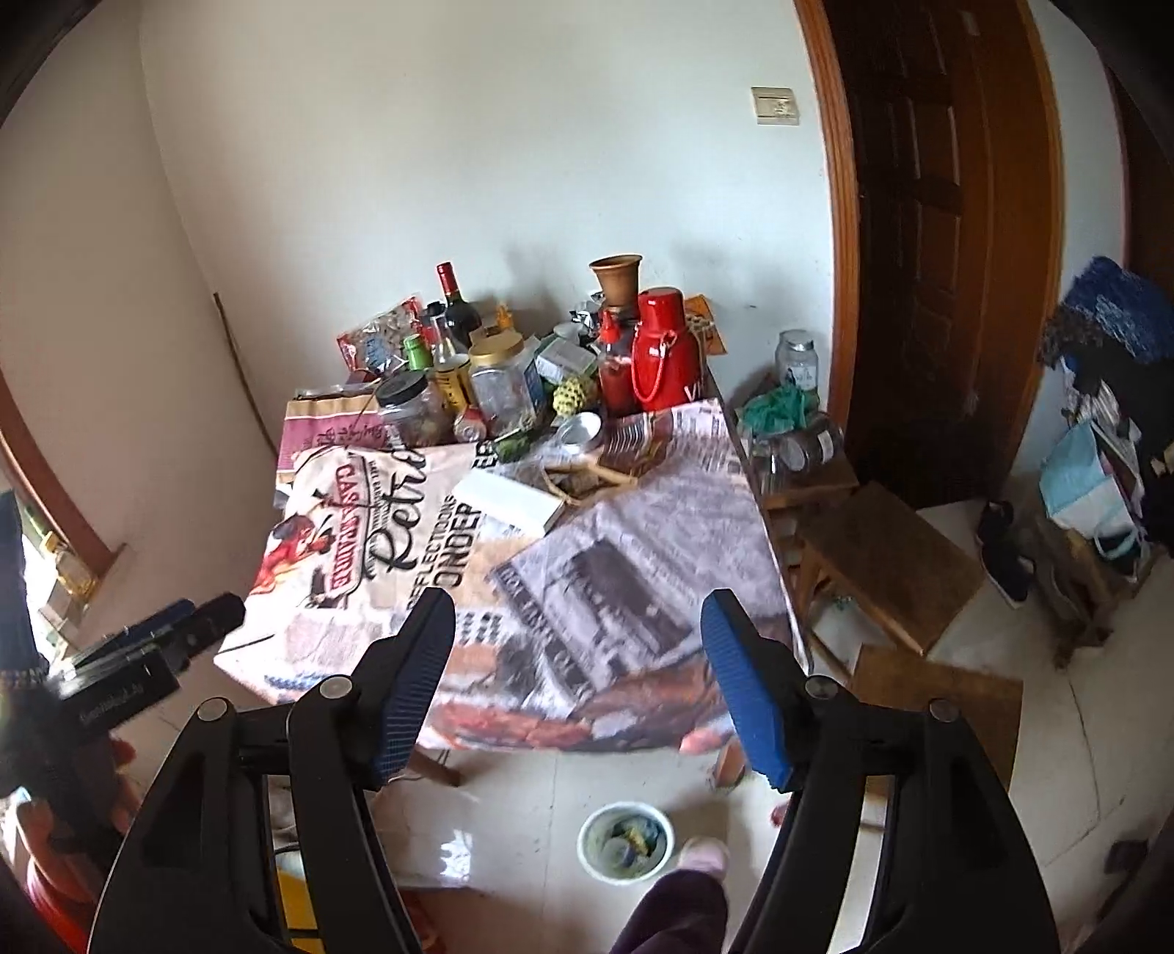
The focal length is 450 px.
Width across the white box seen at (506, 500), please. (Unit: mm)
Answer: About 58 millimeters
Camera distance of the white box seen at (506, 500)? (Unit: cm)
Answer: About 58.2 centimeters
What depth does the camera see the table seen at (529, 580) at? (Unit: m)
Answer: About 0.498 meters
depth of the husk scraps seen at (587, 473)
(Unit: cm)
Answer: About 57.9 centimeters
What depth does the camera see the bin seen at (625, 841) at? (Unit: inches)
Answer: About 29.4 inches
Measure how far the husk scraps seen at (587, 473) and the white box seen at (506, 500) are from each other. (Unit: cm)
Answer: About 11.0 centimeters
